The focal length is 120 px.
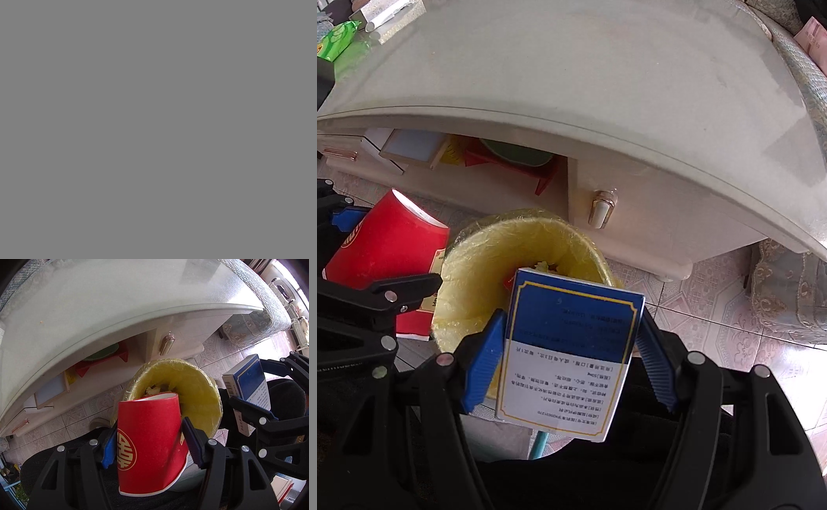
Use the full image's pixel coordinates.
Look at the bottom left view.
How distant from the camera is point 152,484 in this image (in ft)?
0.237

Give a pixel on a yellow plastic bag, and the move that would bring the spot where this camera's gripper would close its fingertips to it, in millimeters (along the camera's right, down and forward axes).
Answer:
(195, 390), offset (130, -30, 220)

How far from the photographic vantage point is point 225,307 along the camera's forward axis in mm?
119

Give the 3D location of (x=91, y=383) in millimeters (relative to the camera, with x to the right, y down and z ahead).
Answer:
(-250, -21, 432)

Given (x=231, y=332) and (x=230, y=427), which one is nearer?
(x=230, y=427)

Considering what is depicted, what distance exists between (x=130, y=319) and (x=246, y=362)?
0.135 meters

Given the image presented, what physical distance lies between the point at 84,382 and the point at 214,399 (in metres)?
0.468

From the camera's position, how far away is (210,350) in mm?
605

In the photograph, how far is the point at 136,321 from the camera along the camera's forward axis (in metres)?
0.105

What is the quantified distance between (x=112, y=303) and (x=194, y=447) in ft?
0.518

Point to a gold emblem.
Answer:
(126, 450)

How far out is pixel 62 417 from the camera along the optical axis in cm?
50.5

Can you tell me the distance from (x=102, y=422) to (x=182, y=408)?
369 mm

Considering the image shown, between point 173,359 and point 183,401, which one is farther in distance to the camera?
point 183,401

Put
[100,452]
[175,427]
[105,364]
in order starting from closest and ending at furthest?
[100,452] → [175,427] → [105,364]

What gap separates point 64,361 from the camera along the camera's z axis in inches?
3.97

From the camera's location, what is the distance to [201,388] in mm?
310

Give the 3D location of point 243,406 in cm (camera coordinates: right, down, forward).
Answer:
(8.8, 1.7, 9.0)

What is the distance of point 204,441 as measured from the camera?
76mm
